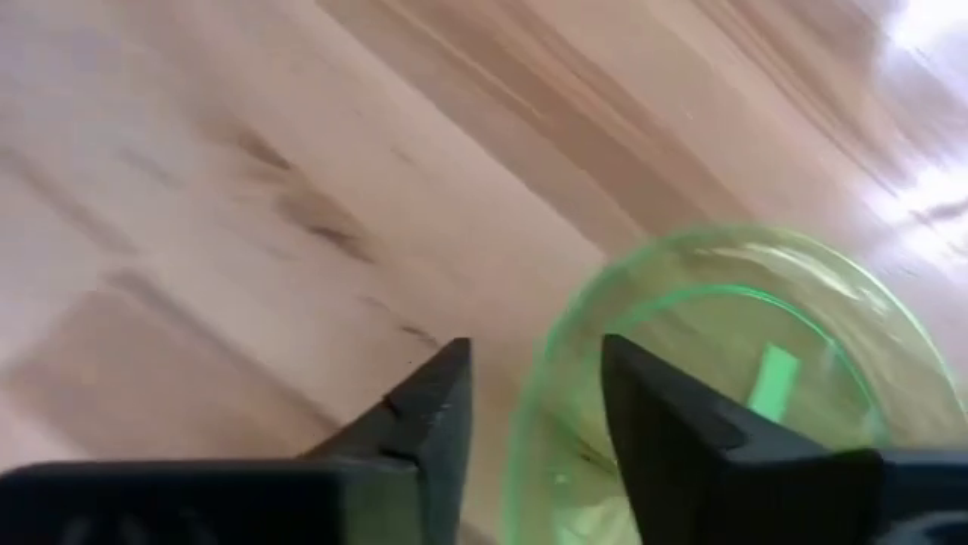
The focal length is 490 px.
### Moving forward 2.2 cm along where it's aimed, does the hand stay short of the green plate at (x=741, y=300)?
Yes.

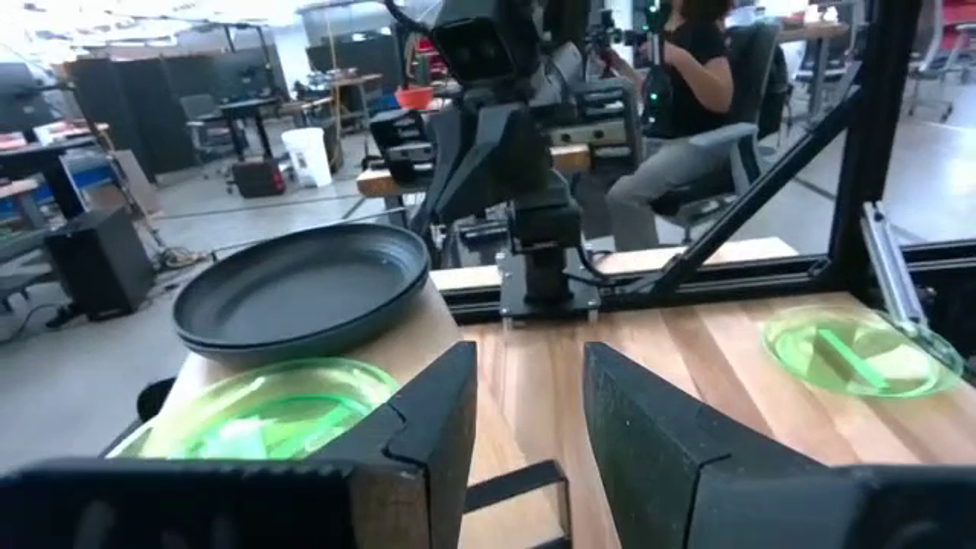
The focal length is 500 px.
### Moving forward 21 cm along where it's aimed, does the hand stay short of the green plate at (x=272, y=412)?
No.

